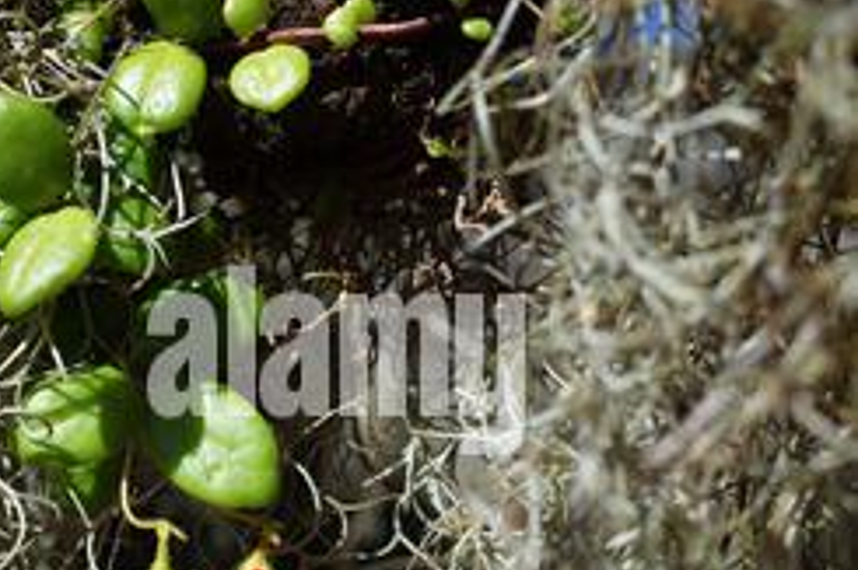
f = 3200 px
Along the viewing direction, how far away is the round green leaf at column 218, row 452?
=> 25.7 cm
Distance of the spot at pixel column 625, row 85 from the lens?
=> 23.0 cm
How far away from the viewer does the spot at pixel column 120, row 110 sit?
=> 25.7 cm
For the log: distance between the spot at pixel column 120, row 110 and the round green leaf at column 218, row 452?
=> 2.9 cm
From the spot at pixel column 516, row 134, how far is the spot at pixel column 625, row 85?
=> 2.2 cm
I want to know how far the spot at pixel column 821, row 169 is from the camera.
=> 22.6 cm
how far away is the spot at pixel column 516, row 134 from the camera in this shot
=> 25.1 cm
